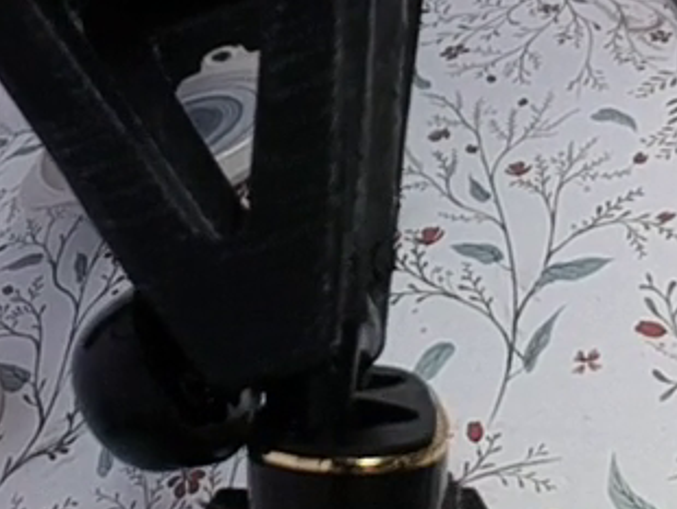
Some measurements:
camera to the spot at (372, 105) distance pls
80 mm
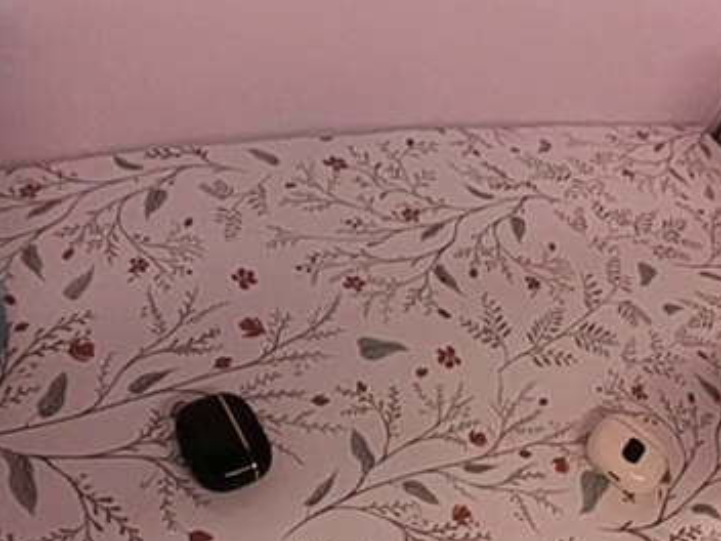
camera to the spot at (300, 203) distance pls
516 mm
